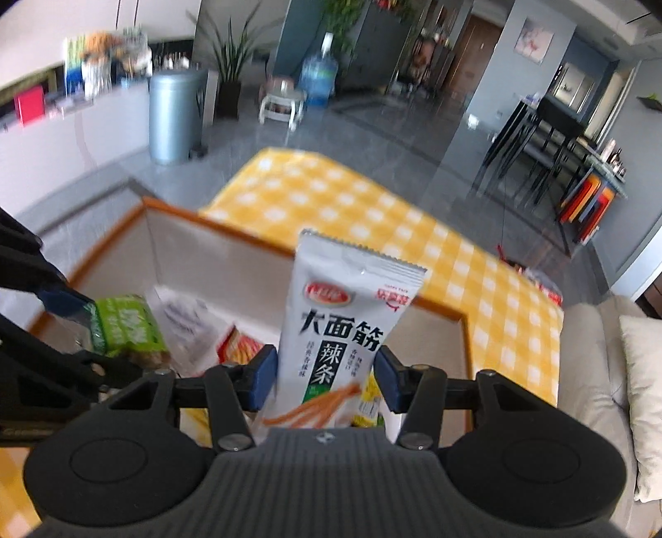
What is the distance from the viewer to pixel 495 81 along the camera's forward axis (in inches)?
128.39

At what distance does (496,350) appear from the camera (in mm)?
378

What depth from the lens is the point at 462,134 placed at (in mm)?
2865

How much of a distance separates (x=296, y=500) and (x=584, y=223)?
9.449ft

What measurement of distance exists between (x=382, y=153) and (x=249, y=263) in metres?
1.772

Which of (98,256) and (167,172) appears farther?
(167,172)

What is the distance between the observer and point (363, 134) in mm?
1923

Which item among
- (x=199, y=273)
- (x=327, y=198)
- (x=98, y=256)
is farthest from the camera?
(x=327, y=198)

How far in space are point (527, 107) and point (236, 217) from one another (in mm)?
2904

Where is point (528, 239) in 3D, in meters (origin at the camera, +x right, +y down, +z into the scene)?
(1.276, -0.258, 1.658)

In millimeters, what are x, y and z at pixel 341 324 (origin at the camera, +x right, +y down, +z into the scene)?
(5, 17, 123)

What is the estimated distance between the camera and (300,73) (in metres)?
2.070

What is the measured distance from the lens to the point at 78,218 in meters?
0.823

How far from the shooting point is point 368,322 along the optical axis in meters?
0.122

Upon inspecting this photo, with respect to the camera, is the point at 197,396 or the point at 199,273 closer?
the point at 197,396

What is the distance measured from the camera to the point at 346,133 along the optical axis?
1.843 metres

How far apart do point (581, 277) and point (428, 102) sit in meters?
3.077

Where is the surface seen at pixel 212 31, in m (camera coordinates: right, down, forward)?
(-0.645, -1.394, 1.226)

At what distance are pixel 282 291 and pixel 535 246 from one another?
194.9cm

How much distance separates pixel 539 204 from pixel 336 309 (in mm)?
2894

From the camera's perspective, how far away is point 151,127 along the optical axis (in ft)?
3.415

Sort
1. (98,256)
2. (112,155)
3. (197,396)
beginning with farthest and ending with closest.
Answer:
(112,155) → (98,256) → (197,396)

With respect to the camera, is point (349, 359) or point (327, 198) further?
point (327, 198)
